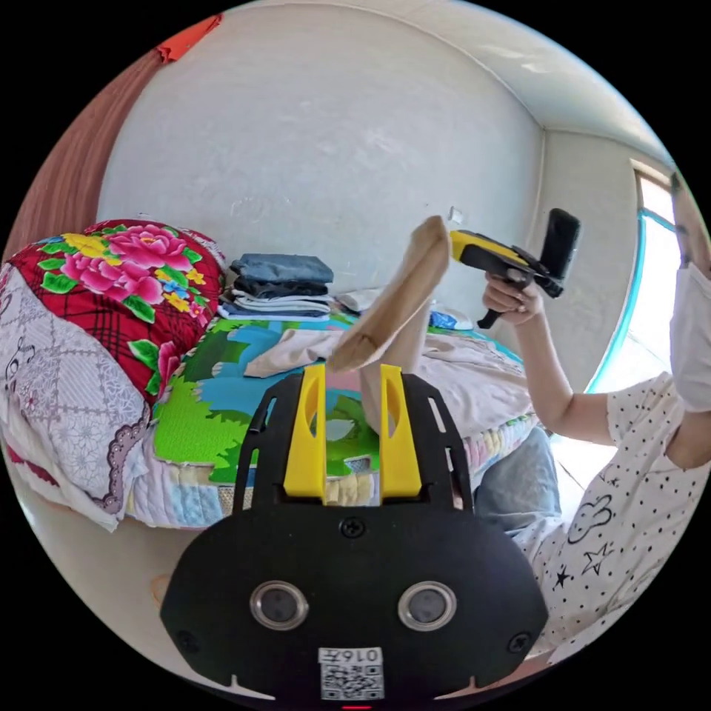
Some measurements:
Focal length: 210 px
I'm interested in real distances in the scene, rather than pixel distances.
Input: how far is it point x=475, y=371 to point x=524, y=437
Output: about 35 centimeters
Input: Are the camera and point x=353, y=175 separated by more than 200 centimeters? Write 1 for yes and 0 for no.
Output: 0
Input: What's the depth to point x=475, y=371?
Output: about 79 centimeters
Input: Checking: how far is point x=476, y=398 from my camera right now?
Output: about 60 centimeters
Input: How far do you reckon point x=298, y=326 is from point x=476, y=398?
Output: about 73 centimeters
